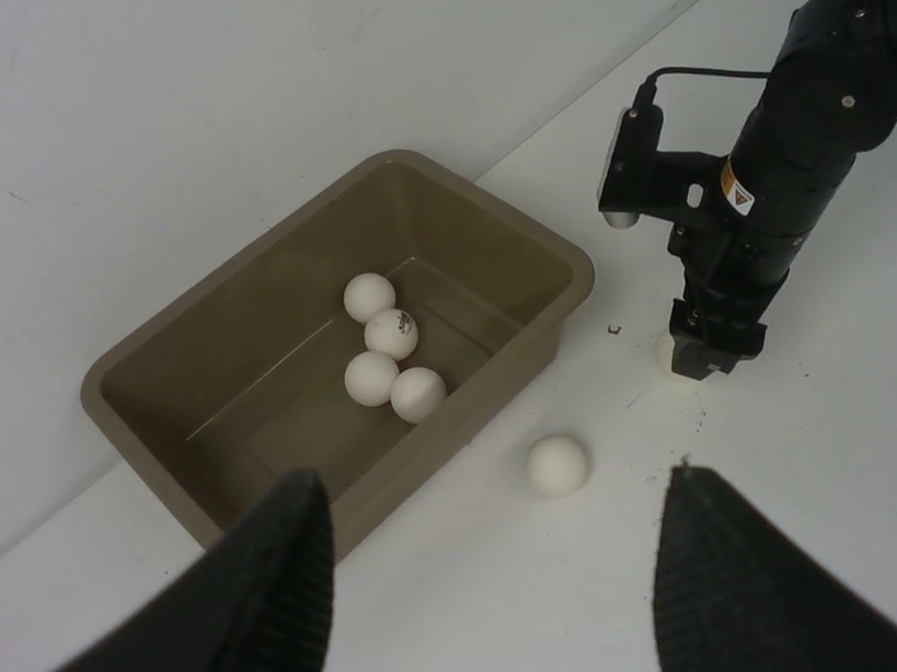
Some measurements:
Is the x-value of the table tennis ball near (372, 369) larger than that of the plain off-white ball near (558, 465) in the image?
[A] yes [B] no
B
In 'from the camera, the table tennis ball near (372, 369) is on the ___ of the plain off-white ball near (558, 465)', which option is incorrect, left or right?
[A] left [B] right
B
